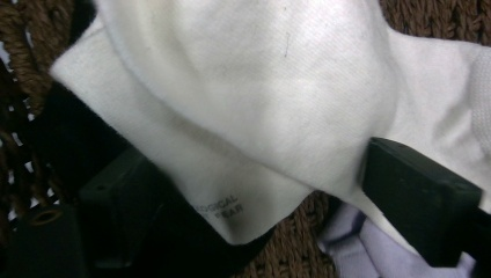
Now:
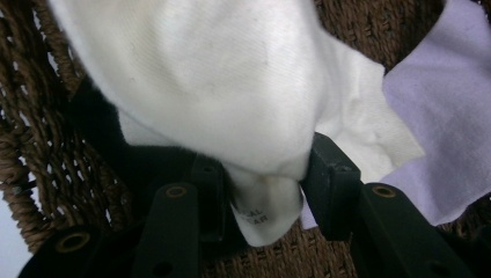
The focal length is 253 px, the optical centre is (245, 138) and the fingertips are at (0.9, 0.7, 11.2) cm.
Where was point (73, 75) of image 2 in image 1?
[33, 72]
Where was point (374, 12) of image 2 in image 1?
[465, 4]
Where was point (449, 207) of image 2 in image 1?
out of view
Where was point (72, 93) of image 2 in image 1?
[32, 97]
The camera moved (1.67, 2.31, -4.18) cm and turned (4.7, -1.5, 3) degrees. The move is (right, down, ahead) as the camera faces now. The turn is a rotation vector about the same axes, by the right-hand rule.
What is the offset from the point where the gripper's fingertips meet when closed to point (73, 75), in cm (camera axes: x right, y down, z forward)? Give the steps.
In image 1: (33, 72)
Lens distortion: small
With the camera's turn undone = (33, 72) rotated by (-4.7, 1.5, -3) degrees = (45, 105)
Shift in y = 105 - 75 = 30 px
Pixels from centre = 105 - 138 = -33 px
Depth = (focal length · move down - pixels from centre · move ahead) / shift = (253 · 2.31 - (-33) · (-4.18)) / 30 = (584.43 - 137.94) / 30 = 446.49 / 30 = 14.9 cm
Right of the camera = (x - centre x) · depth / focal length = (73 - 245) · 14.9 / 253 = -10.1 cm
Down from the camera = (y - centre y) · depth / focal length = (75 - 138) · 14.9 / 253 = -3.7 cm
From the fingertips = (right, down, depth) - fingertips = (-10.1, -3.7, 14.9) - (0.9, 0.7, 11.2) = (-11.0, -4.4, 3.7) cm
Between the fingers? no
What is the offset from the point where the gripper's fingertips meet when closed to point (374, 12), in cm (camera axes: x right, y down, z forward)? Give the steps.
In image 1: (465, 4)
Lens distortion: small
With the camera's turn undone = (465, 4) rotated by (-4.7, 1.5, -3) degrees = (461, 16)
Shift in x = 461 - 374 = 87 px
Pixels from centre = 461 - 245 = 216 px
Depth = (focal length · move right - pixels from centre · move ahead) / shift = (253 · 1.67 - 216 · (-4.18)) / 87 = (422.51 - (-902.88)) / 87 = 1325.39 / 87 = 15.2 cm
Right of the camera ≈ 7.8 cm
Down from the camera ≈ -7.7 cm
From the fingertips = (right, down, depth) - fingertips = (7.8, -7.7, 15.2) - (0.9, 0.7, 11.2) = (6.9, -8.4, 4.0) cm
Between the fingers? no
